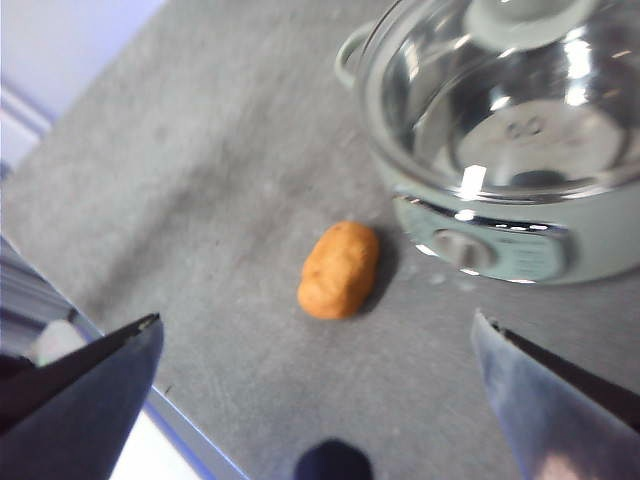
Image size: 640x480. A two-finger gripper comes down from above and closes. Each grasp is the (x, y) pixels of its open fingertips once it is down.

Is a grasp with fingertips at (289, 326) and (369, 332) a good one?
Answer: No

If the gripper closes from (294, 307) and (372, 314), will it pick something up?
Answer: Yes

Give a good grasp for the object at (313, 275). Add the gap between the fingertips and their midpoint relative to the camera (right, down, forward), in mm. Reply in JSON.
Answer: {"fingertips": [[300, 268], [392, 278]], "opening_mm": 90, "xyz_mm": [14, 31, 398]}

